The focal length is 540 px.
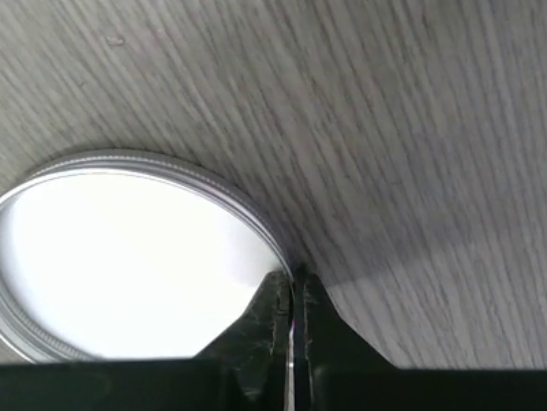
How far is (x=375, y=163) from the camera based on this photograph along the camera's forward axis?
0.127 m

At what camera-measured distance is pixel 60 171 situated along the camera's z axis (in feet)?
0.411

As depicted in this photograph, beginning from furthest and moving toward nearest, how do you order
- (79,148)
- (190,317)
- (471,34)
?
(190,317)
(79,148)
(471,34)

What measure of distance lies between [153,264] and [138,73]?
53 mm

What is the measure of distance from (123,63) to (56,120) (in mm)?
22

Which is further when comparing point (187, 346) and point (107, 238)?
point (187, 346)

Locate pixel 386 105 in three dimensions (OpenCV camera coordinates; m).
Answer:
(0.025, -0.022, 0.118)

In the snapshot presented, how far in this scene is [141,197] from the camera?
0.432 feet

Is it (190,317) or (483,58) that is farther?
(190,317)

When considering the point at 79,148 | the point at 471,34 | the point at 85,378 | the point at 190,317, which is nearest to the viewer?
the point at 85,378

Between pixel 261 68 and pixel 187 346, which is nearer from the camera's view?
pixel 261 68

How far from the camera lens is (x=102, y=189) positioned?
13.1 centimetres

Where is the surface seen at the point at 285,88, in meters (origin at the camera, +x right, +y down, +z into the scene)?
(0.003, -0.025, 0.117)

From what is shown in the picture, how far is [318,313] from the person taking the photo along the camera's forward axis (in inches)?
4.16

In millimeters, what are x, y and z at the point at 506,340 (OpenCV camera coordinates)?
(73, 42, 162)

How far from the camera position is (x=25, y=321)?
0.161 m

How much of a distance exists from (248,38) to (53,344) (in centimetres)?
11.4

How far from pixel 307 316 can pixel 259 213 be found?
0.038m

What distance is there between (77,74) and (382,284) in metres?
0.095

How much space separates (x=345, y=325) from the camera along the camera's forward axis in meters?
0.099

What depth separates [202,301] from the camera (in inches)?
6.05

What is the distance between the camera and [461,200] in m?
0.132

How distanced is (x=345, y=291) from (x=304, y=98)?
60 mm
